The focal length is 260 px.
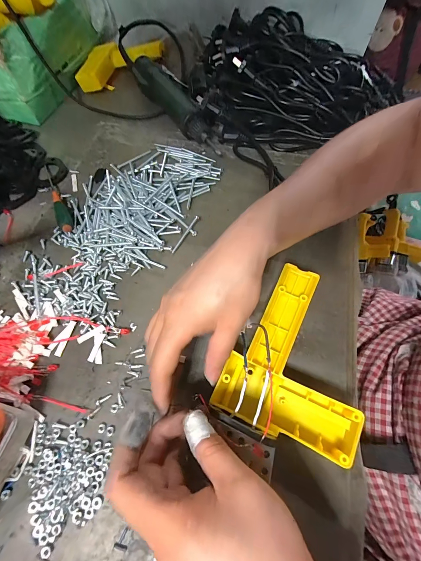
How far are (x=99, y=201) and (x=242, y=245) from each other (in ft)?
0.845

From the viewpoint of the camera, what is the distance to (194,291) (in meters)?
0.180

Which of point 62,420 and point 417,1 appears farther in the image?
point 417,1

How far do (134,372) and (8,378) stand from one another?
11.8cm

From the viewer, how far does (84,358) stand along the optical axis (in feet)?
0.863

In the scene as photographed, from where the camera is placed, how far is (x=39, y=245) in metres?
0.329

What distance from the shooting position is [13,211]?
1.169 feet

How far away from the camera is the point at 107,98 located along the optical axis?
49.1 centimetres

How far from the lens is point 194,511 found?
135 millimetres

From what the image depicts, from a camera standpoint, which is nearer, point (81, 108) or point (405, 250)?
point (81, 108)

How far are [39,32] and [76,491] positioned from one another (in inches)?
23.47

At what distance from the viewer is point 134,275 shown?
30.6cm

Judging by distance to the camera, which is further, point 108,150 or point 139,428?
point 108,150

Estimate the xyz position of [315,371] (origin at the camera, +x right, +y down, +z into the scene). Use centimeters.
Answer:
(10.1, 8.7, 25.1)

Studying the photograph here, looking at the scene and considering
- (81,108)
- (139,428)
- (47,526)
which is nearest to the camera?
(139,428)

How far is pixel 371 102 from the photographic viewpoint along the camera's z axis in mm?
403

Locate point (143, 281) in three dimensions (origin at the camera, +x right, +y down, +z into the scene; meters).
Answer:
(-0.077, 0.001, 0.303)

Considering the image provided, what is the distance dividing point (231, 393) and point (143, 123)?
0.433m

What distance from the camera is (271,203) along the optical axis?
0.203 metres

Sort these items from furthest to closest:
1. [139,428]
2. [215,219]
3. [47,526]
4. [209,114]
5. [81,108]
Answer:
[81,108], [209,114], [215,219], [47,526], [139,428]

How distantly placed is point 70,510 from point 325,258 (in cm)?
33.6

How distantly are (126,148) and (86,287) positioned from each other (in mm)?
244

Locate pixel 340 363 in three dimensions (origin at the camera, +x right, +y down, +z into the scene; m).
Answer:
(0.125, 0.080, 0.253)
